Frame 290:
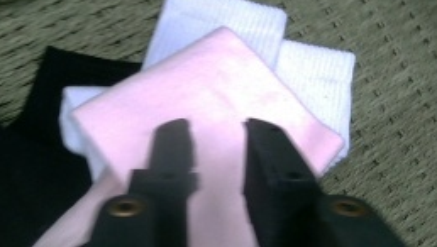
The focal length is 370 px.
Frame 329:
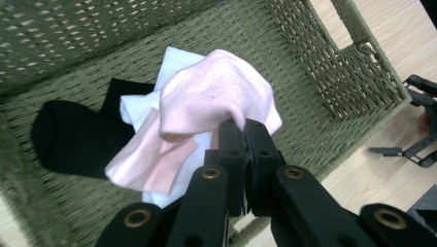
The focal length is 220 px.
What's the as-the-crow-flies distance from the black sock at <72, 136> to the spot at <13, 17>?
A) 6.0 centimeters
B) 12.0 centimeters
B)
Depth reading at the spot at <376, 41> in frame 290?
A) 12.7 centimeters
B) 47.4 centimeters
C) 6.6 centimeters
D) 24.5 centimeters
D)
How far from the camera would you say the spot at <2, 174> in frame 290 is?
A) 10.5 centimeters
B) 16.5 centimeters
B)
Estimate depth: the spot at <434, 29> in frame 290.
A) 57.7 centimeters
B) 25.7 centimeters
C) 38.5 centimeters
B)
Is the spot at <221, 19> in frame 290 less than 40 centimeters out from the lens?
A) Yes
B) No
A)
